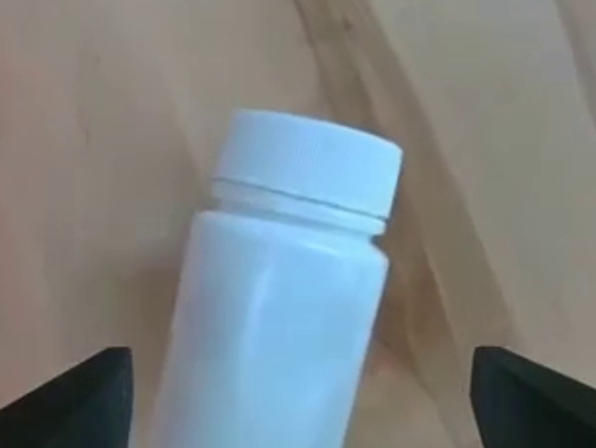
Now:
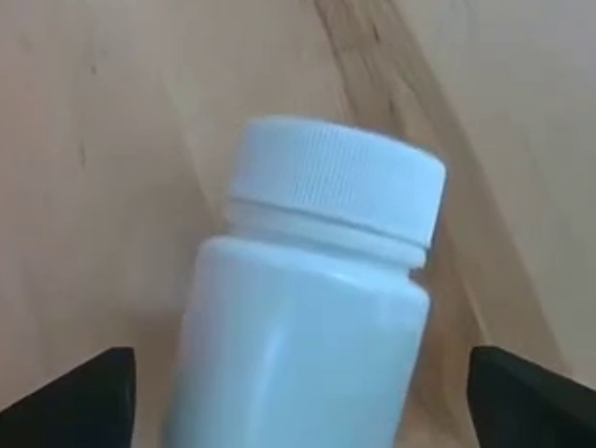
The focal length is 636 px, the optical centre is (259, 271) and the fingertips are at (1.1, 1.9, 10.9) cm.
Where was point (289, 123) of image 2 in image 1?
[268, 116]
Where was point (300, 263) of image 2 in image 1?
[278, 234]
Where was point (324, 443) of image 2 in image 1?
[300, 379]
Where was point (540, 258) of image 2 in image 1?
[487, 219]
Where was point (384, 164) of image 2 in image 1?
[348, 151]
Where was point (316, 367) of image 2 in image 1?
[293, 319]
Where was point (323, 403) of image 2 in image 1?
[299, 348]
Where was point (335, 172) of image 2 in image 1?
[307, 158]
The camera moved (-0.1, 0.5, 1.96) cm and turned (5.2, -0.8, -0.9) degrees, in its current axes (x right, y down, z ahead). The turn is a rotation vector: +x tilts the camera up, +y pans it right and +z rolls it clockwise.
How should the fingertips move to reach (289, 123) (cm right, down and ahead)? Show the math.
Same point in image 1: (268, 116)
Lens distortion: small
Corrected for the turn = (268, 116) rotated by (-5.2, 0.8, 0.9) degrees = (279, 176)
Shift in y = 176 - 123 = 53 px
Pixels from centre = 176 - 271 = -95 px
Depth = (focal length * move down - pixels from centre * move ahead) / shift = (636 * 0.5 - (-95) * 1.96) / 53 = (318 - (-186.2)) / 53 = 504.2 / 53 = 9.5 cm
Right of the camera = (x - centre x) * depth / focal length = (289 - 259) * 9.5 / 636 = 0.4 cm
Down from the camera = (y - centre y) * depth / focal length = (123 - 271) * 9.5 / 636 = -2.2 cm
From the fingertips = (right, down, depth) - fingertips = (0.4, -2.2, 9.5) - (1.1, 1.9, 10.9) = (-0.7, -4.1, -1.4) cm
Between the fingers? no
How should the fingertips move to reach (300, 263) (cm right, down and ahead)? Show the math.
Same point in image 1: (278, 234)
Lens distortion: small
Corrected for the turn = (278, 234) rotated by (-5.2, 0.8, 0.9) degrees = (287, 292)
Shift in y = 292 - 263 = 29 px
Pixels from centre = 292 - 271 = 21 px
Depth = (focal length * move down - pixels from centre * move ahead) / shift = (636 * 0.5 - 21 * 1.96) / 29 = (318 - 41.16) / 29 = 276.84 / 29 = 9.5 cm
Right of the camera = (x - centre x) * depth / focal length = (300 - 259) * 9.5 / 636 = 0.6 cm
Down from the camera = (y - centre y) * depth / focal length = (263 - 271) * 9.5 / 636 = -0.1 cm
From the fingertips = (right, down, depth) - fingertips = (0.6, -0.1, 9.5) - (1.1, 1.9, 10.9) = (-0.5, -2.0, -1.4) cm
Between the fingers? no
